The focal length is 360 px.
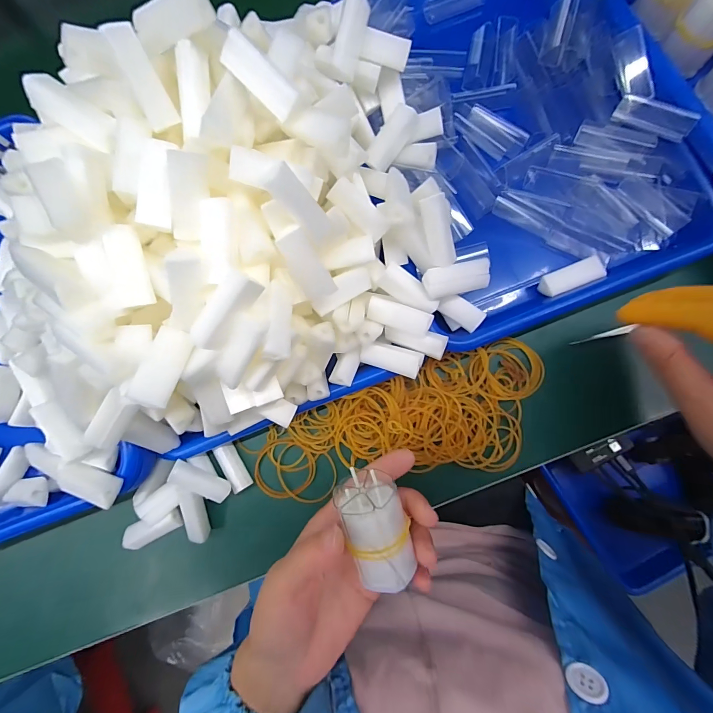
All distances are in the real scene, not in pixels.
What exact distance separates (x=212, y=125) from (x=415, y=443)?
0.244m

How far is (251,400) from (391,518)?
111 millimetres

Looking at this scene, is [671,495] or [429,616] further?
[671,495]

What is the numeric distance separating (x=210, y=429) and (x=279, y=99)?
209 mm

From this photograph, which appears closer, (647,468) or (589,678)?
(589,678)

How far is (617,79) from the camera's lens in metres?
0.302

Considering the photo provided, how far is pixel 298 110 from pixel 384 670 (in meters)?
0.348

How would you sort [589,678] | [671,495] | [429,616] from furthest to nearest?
[671,495], [429,616], [589,678]

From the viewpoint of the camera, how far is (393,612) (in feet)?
0.953

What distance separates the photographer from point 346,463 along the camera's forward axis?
0.959 ft

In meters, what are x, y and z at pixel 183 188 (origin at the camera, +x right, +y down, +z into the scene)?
(-0.096, -0.092, 0.191)

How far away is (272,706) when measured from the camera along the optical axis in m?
0.225

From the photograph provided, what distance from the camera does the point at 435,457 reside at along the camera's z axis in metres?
0.284

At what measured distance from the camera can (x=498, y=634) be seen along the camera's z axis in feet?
0.827

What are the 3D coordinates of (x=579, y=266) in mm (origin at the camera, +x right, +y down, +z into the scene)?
(175, -71, 290)

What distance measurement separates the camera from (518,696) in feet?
0.681

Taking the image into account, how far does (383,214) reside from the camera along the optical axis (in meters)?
0.233

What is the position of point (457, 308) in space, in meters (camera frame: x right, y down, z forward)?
(0.076, -0.037, 0.275)

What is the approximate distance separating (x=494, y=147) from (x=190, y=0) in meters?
0.244

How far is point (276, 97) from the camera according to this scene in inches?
7.66

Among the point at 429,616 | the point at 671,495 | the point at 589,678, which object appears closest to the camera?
the point at 589,678

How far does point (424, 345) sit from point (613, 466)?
16.34 inches

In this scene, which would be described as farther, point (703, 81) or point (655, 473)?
point (655, 473)
